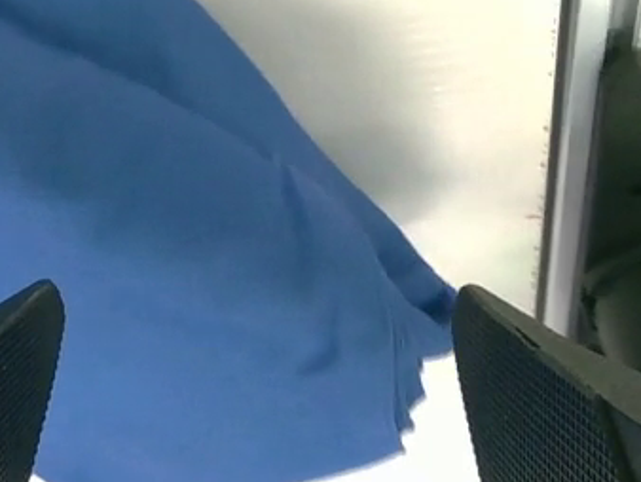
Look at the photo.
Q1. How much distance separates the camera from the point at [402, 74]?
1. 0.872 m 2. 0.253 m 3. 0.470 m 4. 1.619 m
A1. 2

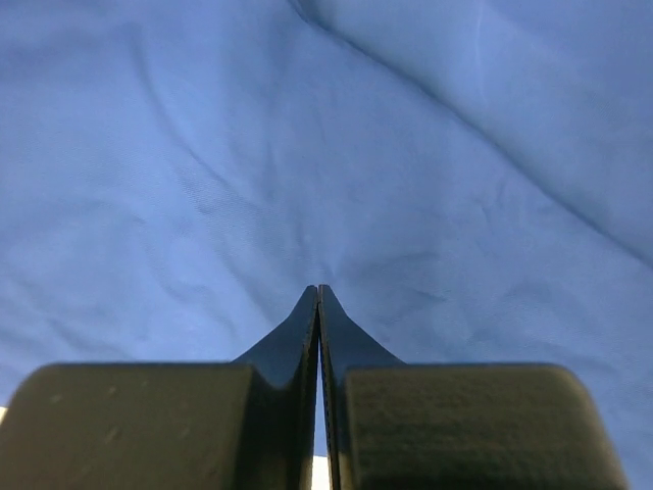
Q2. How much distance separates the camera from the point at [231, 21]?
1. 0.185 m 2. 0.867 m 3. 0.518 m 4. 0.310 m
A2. 1

